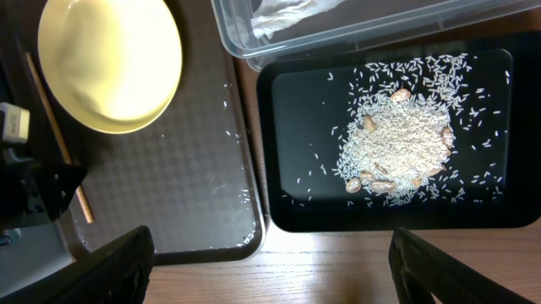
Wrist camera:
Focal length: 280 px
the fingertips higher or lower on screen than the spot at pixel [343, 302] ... Higher.
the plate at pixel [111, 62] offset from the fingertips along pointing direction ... 0.279 m.
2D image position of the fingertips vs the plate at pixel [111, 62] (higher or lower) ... Lower.
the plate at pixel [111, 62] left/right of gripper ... Left.
